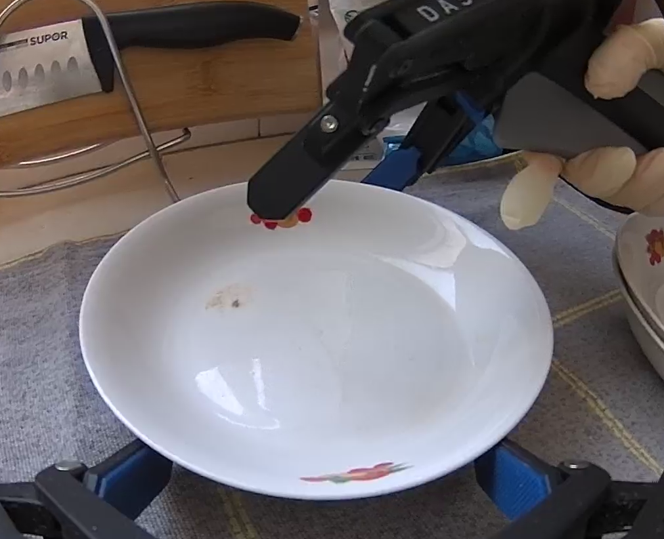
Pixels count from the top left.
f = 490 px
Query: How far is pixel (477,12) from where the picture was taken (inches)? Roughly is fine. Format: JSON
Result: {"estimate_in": 5}
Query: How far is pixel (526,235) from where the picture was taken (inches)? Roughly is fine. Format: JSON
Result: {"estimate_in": 12}
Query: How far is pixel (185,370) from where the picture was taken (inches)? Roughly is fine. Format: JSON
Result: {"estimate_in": 6}
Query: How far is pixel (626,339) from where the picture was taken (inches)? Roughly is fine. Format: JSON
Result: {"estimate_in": 9}
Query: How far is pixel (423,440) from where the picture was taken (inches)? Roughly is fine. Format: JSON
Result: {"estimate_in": 5}
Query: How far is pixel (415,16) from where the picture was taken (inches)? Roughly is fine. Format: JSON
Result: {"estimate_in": 5}
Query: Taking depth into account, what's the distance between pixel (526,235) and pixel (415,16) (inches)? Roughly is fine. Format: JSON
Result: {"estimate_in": 8}
